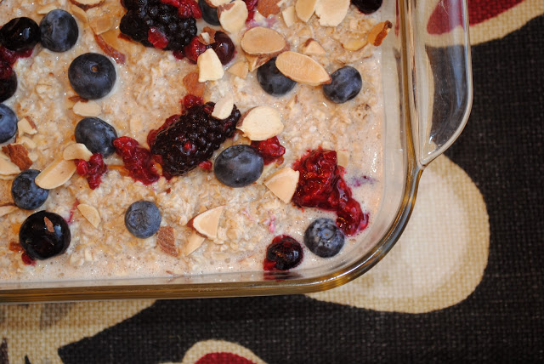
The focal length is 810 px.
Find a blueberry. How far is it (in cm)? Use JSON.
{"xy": [44, 235], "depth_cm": 21.8}
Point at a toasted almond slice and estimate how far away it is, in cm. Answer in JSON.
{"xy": [302, 69], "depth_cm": 22.6}
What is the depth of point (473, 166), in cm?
25.4
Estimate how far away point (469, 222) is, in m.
0.25
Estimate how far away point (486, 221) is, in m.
0.25
